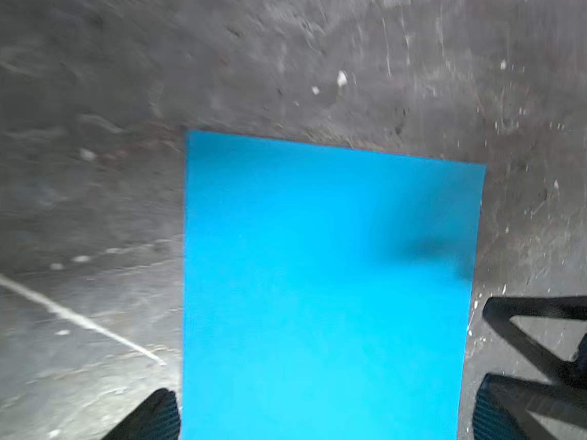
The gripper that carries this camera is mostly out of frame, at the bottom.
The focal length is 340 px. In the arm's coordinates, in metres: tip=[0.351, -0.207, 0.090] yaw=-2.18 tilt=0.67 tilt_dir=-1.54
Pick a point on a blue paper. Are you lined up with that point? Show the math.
Blue paper: pixel (330, 238)
Spot straight below the gripper: (237, 322)
Offset right in the image ≈ 0.048 m
Offset up in the image ≈ 0.032 m
Image right, in the arm's axes = (cos(yaw), sin(yaw)) = (cos(-2.18), sin(-2.18)) = (-0.572, -0.820)
Image up, in the arm's axes = (-sin(yaw), cos(yaw)) = (0.820, -0.572)
Move = offset right × image right + offset up × image up = 0.048 × (-0.572, -0.820) + 0.032 × (0.820, -0.572) = (-0.001, -0.058) m
Target = tip + move = (0.351, -0.207) + (-0.001, -0.058) = (0.350, -0.265) m
Length of the move = √((-0.001)² + (-0.058)²) = 0.058 m
Lined up (within 0.02 m)? 0.058 ≥ 0.02, so no
